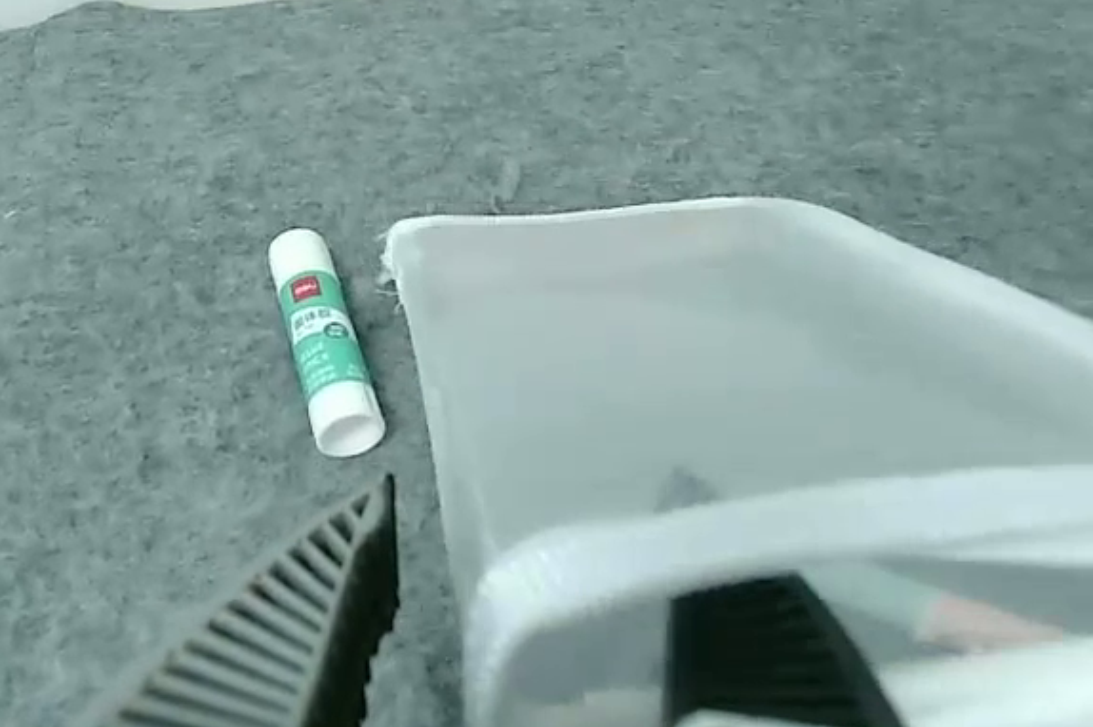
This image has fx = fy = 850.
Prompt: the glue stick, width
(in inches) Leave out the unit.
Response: 0.9

